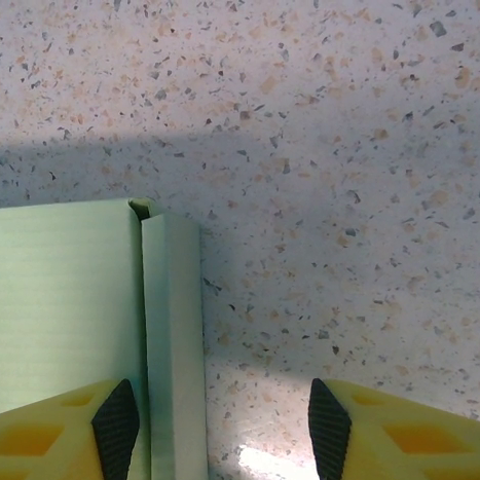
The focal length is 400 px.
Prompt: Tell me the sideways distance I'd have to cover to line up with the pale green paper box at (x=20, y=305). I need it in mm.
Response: Left: 50mm.

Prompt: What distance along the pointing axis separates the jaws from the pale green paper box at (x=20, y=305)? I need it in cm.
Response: 1.6cm.

